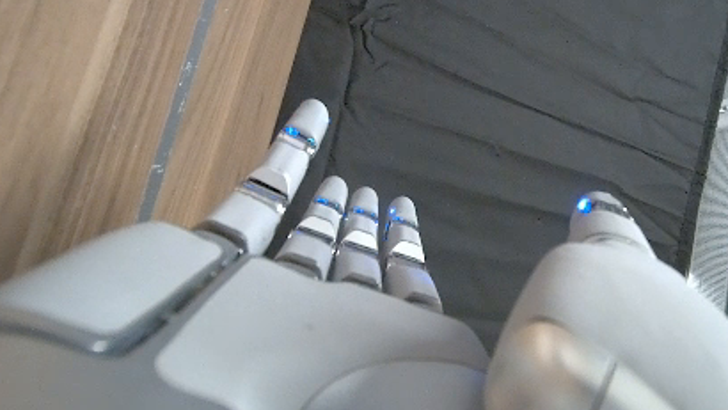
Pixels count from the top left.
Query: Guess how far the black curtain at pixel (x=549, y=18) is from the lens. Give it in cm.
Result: 70.3cm.
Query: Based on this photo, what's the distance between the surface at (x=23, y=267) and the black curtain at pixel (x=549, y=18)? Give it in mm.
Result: 800mm.
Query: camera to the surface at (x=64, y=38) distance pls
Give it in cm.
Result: 17.9cm.
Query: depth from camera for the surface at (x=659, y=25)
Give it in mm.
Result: 717mm.
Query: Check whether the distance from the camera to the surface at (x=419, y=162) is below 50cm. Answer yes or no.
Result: No.
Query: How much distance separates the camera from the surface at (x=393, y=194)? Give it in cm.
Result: 65.0cm.
